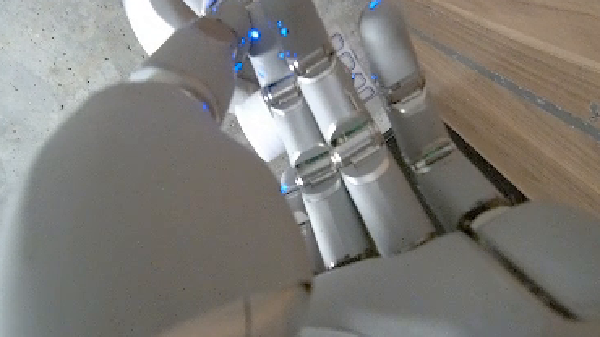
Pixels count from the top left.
- Depth difference? the spot at [521, 140] vs. the spot at [372, 151]. Round it.
- 39 centimeters
- i need the depth for the spot at [308, 170]
Round it.
- 12 centimeters
- What's the camera's distance to the spot at [477, 39]? Round it.
- 46 centimeters
- Which lies at a shorter distance from the camera: the spot at [388, 229] or the spot at [516, 190]?
- The spot at [388, 229]
- Estimate the camera's range to the spot at [346, 188]. Round it.
- 12 centimeters
- The spot at [521, 140] and the spot at [477, 39]: distance? Round it.
- 15 centimeters
